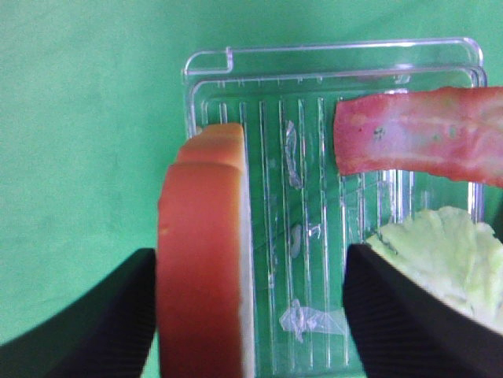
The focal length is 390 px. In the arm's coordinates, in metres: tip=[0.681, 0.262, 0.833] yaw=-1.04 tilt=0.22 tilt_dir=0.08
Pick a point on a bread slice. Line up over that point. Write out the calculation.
Bread slice: pixel (200, 260)
Spot straight below the gripper: (228, 198)
Offset right in the image ≈ -0.015 m
Offset up in the image ≈ 0.016 m (measured parallel to the ground, though from here the point appears below the landing spot)
Image right, in the arm's axes = (cos(yaw), sin(yaw)) = (cos(-1.04), sin(-1.04)) = (0.506, -0.862)
Image up, in the arm's axes = (-sin(yaw), cos(yaw)) = (0.862, 0.506)
Move = offset right * image right + offset up * image up = -0.015 * (0.506, -0.862) + 0.016 * (0.862, 0.506) = (0.006, 0.021) m
New position = tip + move = (0.681, 0.262) + (0.006, 0.021) = (0.687, 0.283) m
Distance to move = sqrt(0.006^2 + 0.021^2) = 0.022 m
Lined up to begin with (within 0.02 m)? 0.022 >= 0.02, so no
